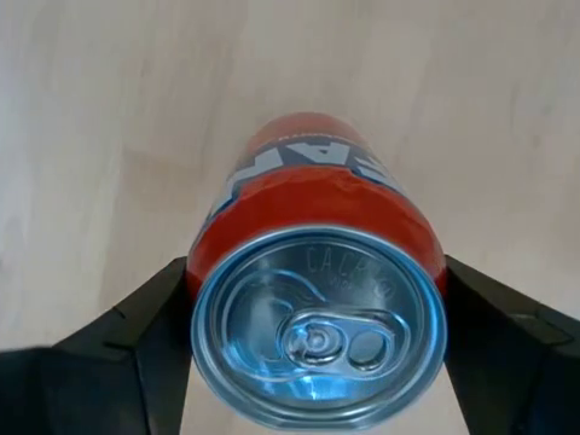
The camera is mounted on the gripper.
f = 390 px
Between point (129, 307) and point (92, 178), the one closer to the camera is point (129, 307).
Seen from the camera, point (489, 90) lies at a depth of 8 in.
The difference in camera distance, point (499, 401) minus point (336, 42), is -5 in.
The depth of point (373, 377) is 4 in.
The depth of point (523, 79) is 8 in.
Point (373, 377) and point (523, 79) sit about 7 in from each other.
